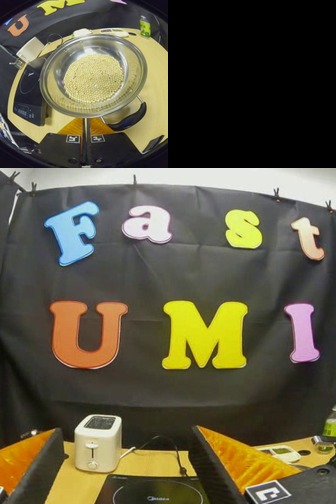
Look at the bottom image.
point-to-point distance the white toaster @ 97,442–the spot at 249,320:
30 in.
which farther the spot at 335,214 or the white toaster @ 97,442:
The spot at 335,214.
viewer distance to the spot at 82,366:
36 in.
the spot at 284,363 distance from viewpoint:
39 in.
depth of the spot at 205,194:
41 in.
the spot at 96,321 distance from viewpoint:
37 in.
